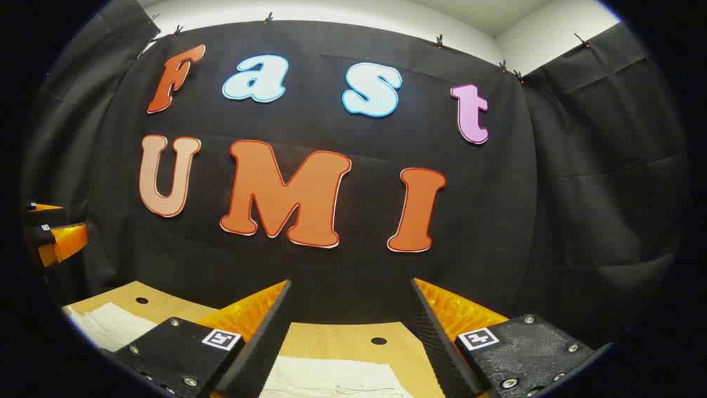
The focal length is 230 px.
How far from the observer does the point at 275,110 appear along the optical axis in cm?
67.4

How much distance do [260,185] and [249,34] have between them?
0.738 m

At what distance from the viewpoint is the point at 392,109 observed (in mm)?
743

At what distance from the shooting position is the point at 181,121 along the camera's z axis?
561 mm

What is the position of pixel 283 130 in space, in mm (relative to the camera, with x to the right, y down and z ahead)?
(-226, -251, 681)

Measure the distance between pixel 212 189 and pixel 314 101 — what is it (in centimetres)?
47.4

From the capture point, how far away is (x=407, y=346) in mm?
608

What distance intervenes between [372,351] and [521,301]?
32.77 inches

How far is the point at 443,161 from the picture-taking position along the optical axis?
0.771 m

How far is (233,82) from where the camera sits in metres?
0.630

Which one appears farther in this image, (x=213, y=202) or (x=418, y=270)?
(x=418, y=270)

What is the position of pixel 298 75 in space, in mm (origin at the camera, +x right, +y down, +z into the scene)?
(-200, -506, 697)

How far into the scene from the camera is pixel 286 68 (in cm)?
69.1

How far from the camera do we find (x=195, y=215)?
596 millimetres

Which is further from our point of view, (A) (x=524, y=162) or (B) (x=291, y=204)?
(A) (x=524, y=162)

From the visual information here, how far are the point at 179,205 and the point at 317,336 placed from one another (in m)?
0.665

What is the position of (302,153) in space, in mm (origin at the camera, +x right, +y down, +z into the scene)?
(-159, -159, 679)

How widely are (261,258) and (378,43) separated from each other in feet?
3.473

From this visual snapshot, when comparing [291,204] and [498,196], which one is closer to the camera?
[291,204]

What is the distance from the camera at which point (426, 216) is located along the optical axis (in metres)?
0.752

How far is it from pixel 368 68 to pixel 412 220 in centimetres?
66.3
